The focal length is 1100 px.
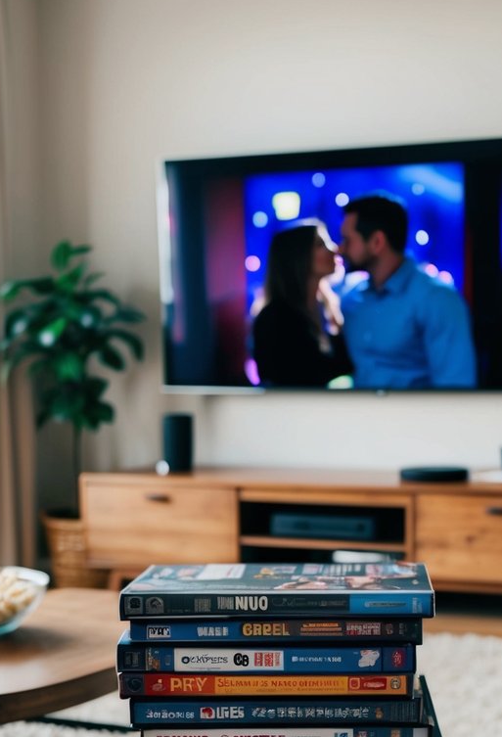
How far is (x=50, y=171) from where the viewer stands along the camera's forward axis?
492 centimetres

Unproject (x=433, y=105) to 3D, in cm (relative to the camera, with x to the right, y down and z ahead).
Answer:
(68, -97, 415)

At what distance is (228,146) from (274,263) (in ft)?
1.90

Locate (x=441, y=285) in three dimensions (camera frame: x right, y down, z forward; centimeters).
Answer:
(69, -30, 401)

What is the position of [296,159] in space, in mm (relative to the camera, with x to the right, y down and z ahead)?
(169, -782, 4190)

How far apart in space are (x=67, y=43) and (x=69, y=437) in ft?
5.56

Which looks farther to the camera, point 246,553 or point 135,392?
point 135,392

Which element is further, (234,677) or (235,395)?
(235,395)

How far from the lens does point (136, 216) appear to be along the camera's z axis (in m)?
4.72

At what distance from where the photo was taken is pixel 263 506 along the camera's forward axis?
4034 mm

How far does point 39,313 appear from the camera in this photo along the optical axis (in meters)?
4.29

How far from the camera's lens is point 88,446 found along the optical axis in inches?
190

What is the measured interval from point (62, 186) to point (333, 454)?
1701mm

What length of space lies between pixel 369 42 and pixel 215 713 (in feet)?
12.1

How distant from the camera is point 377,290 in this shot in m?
4.11

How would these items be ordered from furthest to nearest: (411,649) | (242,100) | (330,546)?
(242,100) > (330,546) > (411,649)

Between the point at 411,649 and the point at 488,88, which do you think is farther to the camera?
the point at 488,88

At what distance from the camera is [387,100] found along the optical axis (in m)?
4.23

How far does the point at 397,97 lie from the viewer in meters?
4.21

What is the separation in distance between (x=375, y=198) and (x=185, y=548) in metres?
1.46

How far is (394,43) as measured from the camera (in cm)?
420

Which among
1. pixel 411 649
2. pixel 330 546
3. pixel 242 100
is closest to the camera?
pixel 411 649

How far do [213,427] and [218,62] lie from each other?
1467 mm
